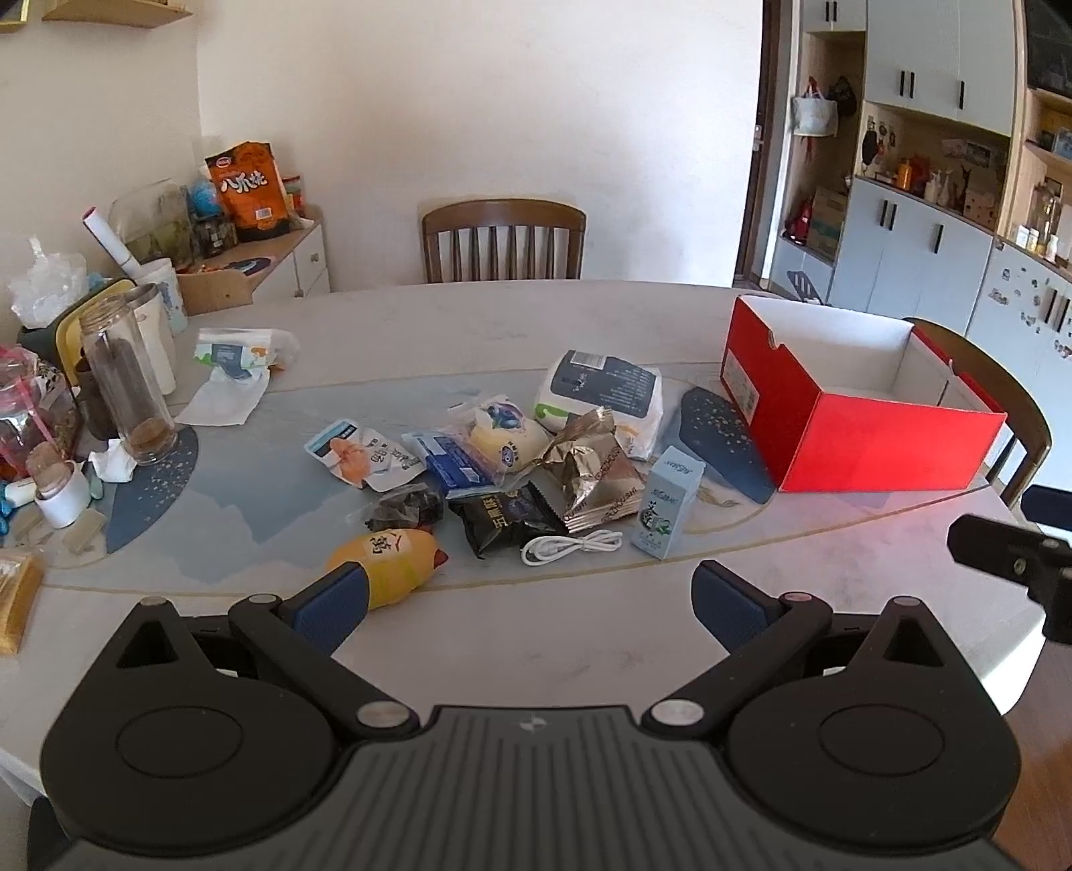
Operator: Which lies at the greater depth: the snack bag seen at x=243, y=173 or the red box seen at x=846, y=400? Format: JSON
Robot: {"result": "snack bag"}
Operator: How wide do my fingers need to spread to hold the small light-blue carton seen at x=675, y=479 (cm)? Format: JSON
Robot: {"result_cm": 3.3}
